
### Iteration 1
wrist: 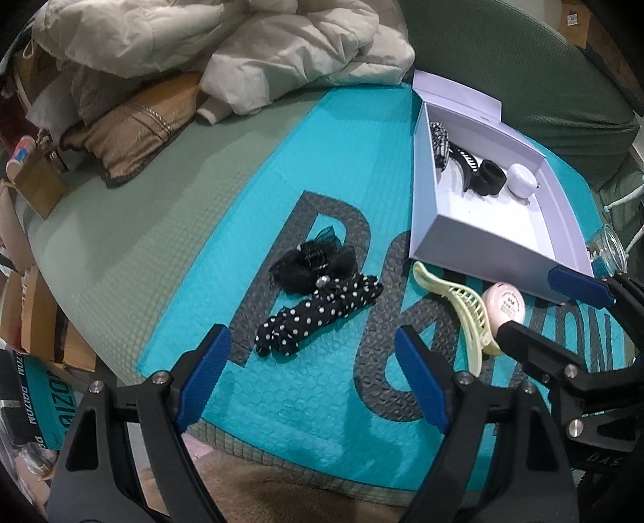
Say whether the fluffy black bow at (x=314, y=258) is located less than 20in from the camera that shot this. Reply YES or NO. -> YES
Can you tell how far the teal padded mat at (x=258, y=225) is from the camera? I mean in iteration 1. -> 8.9in
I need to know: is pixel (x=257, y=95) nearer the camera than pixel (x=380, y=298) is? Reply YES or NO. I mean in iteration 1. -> NO

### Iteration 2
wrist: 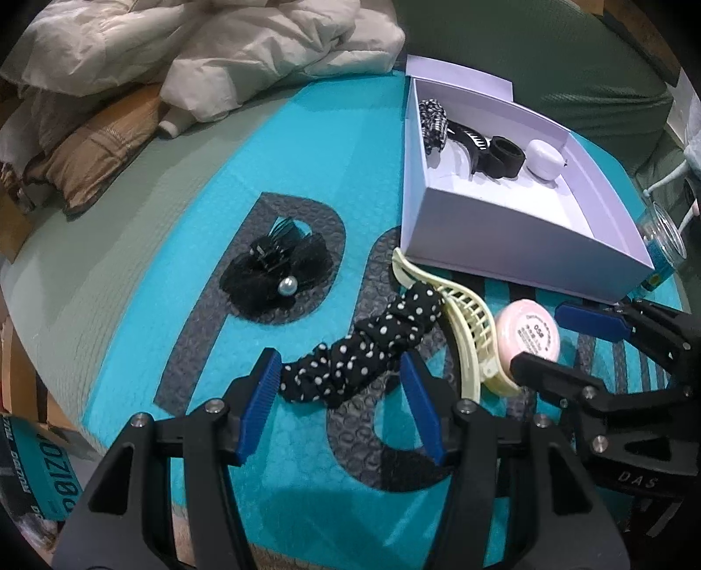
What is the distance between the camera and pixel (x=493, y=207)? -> 4.7in
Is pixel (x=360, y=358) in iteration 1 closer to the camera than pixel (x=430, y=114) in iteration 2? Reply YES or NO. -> YES
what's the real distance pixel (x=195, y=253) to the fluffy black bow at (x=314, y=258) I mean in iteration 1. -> 4.6in
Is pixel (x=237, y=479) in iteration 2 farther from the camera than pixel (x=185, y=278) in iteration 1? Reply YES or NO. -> NO
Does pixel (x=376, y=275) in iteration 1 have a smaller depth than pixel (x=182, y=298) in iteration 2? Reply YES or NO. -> NO
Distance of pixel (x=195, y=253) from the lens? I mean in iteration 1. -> 8.5in
